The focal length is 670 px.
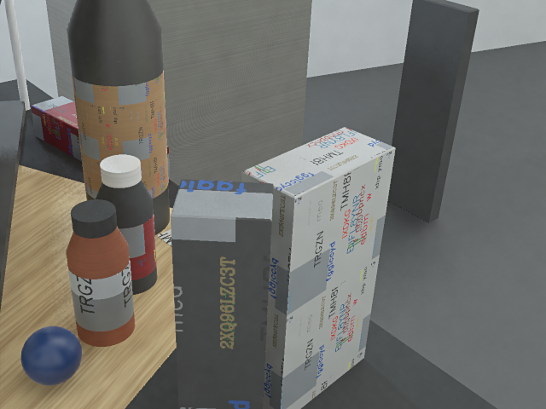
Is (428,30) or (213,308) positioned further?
(428,30)

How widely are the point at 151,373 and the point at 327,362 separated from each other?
0.410 ft

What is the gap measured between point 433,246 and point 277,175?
1.94 metres

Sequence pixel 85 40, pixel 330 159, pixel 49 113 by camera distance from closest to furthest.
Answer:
pixel 330 159, pixel 85 40, pixel 49 113

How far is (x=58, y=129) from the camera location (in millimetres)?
752

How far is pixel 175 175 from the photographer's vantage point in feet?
5.61

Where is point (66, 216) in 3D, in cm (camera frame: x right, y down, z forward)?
(-19.9, 1.1, 64.8)

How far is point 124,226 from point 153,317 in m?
0.07

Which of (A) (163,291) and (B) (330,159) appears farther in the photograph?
(A) (163,291)

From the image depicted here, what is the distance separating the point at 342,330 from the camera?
45.3cm

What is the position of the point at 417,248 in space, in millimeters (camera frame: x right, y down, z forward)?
(476, 145, 2213)

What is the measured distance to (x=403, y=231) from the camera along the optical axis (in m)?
2.30

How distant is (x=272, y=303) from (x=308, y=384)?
8.2 centimetres

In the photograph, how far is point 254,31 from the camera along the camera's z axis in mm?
1685

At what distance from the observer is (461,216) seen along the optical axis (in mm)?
2397

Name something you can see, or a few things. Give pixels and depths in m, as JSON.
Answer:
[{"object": "ball", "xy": [51, 355], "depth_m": 0.440}, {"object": "bottle", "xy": [131, 216], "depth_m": 0.512}, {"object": "box", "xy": [322, 260], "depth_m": 0.397}]

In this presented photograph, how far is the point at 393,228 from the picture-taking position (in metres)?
2.31

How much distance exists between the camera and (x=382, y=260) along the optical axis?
2.15 metres
